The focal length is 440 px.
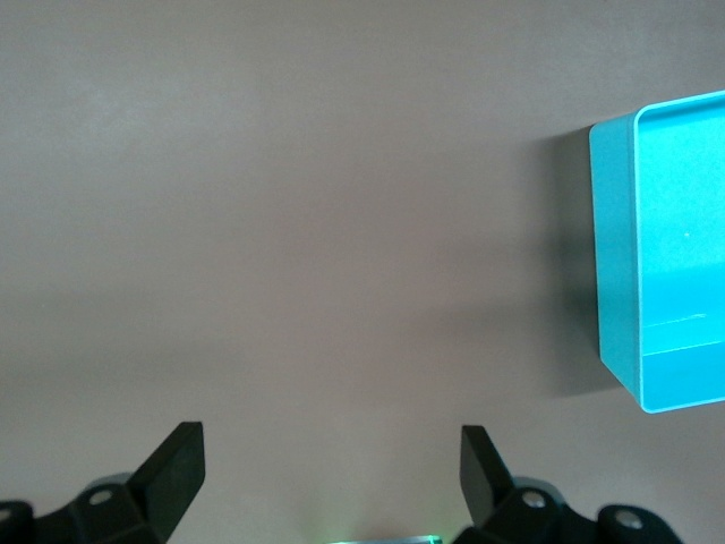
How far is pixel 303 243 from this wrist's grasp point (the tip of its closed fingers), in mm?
363

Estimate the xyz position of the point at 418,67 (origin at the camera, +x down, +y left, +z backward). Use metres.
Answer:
(-0.219, -0.057, -0.464)

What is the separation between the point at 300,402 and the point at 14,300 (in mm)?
364

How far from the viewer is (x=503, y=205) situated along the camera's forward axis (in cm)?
50.5

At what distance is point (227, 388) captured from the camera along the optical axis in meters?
0.56

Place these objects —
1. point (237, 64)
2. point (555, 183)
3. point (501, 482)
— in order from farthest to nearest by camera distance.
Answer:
point (555, 183), point (237, 64), point (501, 482)

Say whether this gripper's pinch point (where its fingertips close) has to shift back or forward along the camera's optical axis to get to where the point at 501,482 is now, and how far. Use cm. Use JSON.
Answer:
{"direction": "back", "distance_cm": 5.0}

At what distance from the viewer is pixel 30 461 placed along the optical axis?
57.5 cm

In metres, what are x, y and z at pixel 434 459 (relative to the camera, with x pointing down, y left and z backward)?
(0.252, -0.094, -0.593)

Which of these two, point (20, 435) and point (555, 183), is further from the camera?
point (20, 435)

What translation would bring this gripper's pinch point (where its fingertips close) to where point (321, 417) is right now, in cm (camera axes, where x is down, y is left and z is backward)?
(12.8, 4.7, -40.6)

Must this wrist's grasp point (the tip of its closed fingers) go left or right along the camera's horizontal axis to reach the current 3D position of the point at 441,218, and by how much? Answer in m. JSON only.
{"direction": "right", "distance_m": 0.098}

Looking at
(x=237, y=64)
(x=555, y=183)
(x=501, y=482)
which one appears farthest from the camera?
(x=555, y=183)

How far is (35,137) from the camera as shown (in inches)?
18.53

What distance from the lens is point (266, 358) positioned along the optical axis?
0.55 m

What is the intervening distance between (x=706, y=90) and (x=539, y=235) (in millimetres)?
234

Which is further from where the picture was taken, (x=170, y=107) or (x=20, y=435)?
(x=20, y=435)

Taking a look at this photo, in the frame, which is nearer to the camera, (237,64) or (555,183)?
(237,64)

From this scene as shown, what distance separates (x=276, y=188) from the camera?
0.49 meters

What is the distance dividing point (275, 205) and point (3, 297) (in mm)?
345

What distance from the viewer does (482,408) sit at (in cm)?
57.4

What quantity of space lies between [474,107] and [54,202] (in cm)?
47.9

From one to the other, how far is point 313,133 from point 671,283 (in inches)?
18.33

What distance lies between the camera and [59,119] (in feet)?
1.53

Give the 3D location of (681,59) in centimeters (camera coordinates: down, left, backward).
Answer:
(-23.2, -34.1, -46.9)

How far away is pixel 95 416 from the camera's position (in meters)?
0.56

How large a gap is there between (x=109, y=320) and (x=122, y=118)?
0.24 m
